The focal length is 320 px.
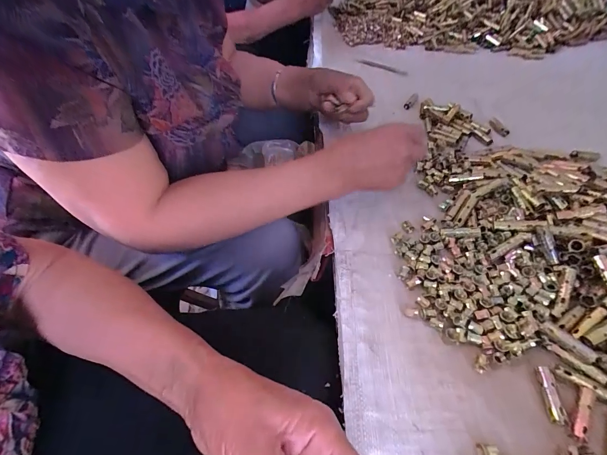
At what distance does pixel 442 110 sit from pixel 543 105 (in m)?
0.209

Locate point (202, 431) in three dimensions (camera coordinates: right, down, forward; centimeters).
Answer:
(-5.9, 11.9, 18.6)

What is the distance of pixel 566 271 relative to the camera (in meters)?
0.321

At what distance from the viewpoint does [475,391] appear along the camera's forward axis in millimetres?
271

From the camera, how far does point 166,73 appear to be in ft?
1.103

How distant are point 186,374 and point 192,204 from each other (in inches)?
8.14

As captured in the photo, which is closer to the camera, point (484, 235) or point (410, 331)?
point (410, 331)

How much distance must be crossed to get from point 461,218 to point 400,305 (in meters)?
0.139

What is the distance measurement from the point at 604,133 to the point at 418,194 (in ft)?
1.127

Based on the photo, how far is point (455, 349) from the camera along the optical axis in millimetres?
295

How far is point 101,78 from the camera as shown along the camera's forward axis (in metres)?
0.275

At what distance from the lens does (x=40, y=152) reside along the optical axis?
0.281 meters

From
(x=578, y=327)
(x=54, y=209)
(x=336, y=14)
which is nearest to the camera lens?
(x=578, y=327)

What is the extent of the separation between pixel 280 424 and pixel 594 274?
1.104 feet

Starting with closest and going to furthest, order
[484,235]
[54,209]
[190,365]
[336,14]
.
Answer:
[190,365] → [484,235] → [54,209] → [336,14]

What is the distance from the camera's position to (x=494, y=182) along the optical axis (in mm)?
398

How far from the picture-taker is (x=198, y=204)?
0.370 m

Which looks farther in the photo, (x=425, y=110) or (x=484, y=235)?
(x=425, y=110)

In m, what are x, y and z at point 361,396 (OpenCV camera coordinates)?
(0.048, 0.140, 0.266)

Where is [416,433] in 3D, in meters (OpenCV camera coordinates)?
(0.089, 0.162, 0.252)

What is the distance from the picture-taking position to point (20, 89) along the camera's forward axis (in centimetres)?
25.7

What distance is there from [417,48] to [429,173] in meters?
0.586

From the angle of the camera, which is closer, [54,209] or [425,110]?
[54,209]
